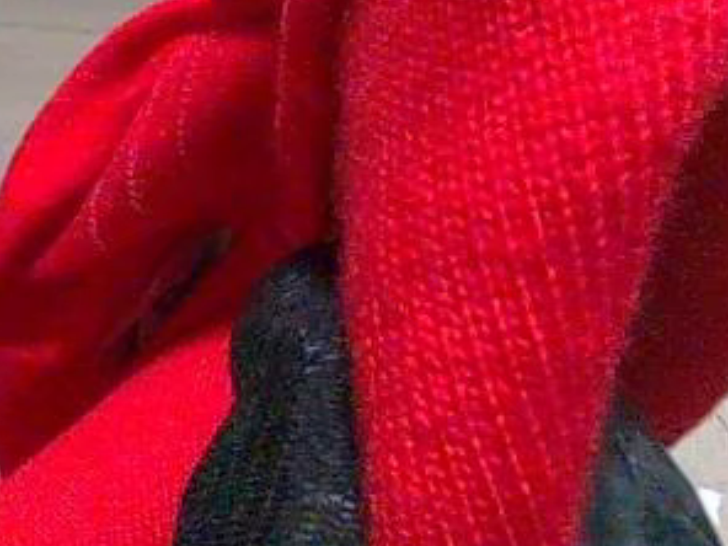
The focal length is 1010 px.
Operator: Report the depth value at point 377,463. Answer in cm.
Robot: 5.9 centimeters
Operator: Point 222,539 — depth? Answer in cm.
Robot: 6.2 centimeters
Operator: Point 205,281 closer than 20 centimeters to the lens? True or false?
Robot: true
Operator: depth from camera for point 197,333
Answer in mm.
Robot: 136 millimeters
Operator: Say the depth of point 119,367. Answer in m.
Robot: 0.152 meters
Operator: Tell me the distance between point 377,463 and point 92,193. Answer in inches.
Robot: 3.4 inches
